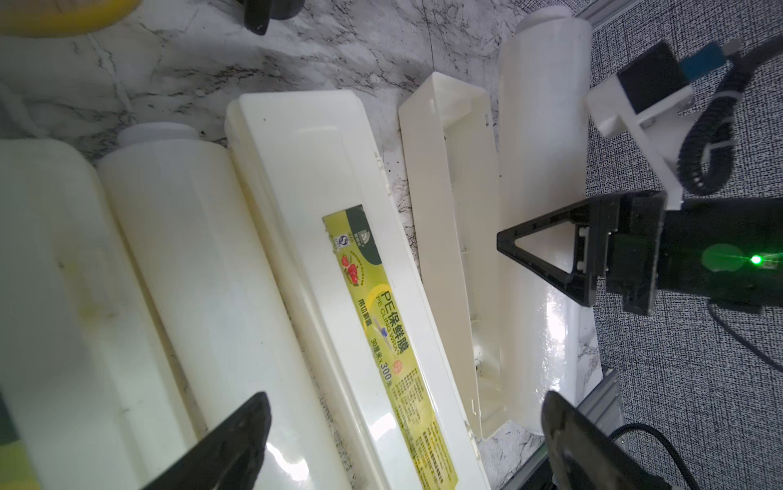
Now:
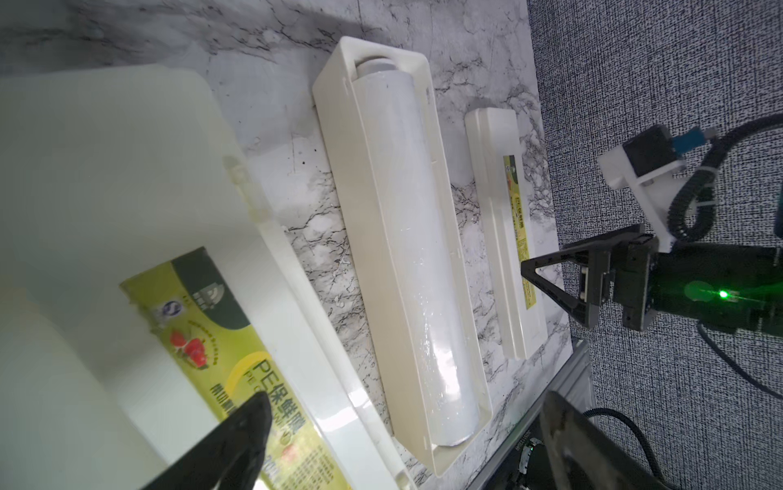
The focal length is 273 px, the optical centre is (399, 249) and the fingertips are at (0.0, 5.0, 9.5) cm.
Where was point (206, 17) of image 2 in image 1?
[337, 64]
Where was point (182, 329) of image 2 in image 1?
[347, 256]
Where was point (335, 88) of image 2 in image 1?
[420, 110]
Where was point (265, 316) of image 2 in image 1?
[389, 261]
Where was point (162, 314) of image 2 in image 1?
[339, 243]
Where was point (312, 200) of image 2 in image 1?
[394, 200]
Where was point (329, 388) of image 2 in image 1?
[425, 330]
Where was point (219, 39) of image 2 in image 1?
[343, 79]
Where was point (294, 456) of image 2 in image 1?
[400, 370]
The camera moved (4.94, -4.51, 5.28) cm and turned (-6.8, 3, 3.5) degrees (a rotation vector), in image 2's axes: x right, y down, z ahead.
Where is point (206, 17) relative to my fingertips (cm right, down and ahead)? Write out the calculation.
Same point in image 1: (337, 64)
Lens distortion: small
Without the rotation = (337, 64) rotated by (6.8, -3, -3.5) degrees = (301, 14)
Parallax in x = 301 − 206 = 95 px
Pixels from centre = 301 − 399 = -98 px
Depth = (focal length × move right − pixels from centre × move ahead) ÷ parallax = (273 × 4.94 − (-98) × 5.28) ÷ 95 = (1348.62 − (-517.44)) ÷ 95 = 1866.06 ÷ 95 = 19.6 cm
Right of the camera ≈ -13.8 cm
Down from the camera ≈ -15.6 cm
From the fingertips = (right, down, depth) − fingertips = (-13.8, -15.6, 19.6) − (0.0, 5.0, 9.5) = (-13.8, -20.6, 10.1) cm
Would closing now pinch that exact spot? no
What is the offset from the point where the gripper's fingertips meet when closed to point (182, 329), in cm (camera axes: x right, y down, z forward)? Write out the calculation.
Same point in image 1: (347, 256)
Lens distortion: small
Without the rotation = (347, 256) rotated by (6.8, -3, -3.5) degrees = (331, 227)
Parallax in x = 331 − 182 = 149 px
Pixels from centre = 331 − 399 = -68 px
Depth = (focal length × move right − pixels from centre × move ahead) ÷ parallax = (273 × 4.94 − (-68) × 5.28) ÷ 149 = (1348.62 − (-359.04)) ÷ 149 = 1707.66 ÷ 149 = 11.5 cm
Right of the camera ≈ -9.2 cm
Down from the camera ≈ 3.1 cm
From the fingertips = (right, down, depth) − fingertips = (-9.2, 3.1, 11.5) − (0.0, 5.0, 9.5) = (-9.2, -1.9, 2.0) cm
Would closing now pinch that exact spot? no
